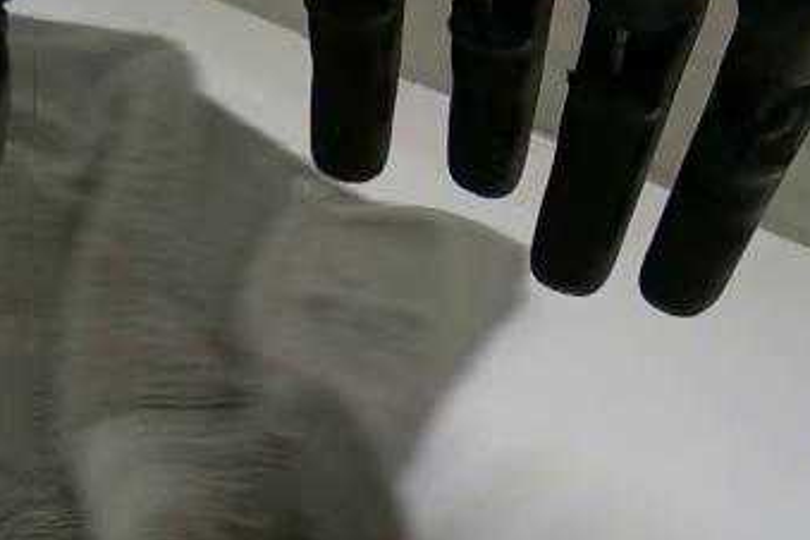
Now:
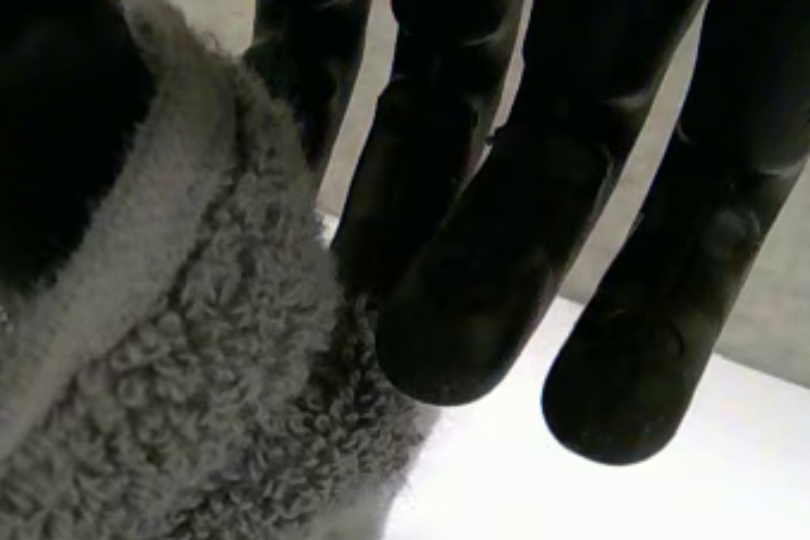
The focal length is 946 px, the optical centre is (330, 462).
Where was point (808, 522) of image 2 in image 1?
out of view
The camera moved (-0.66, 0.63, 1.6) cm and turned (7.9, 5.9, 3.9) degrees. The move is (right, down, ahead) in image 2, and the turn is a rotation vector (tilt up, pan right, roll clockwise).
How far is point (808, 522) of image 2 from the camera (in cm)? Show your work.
Match in image 1: out of view, so can't triangulate
Depth ~ 48.6 cm
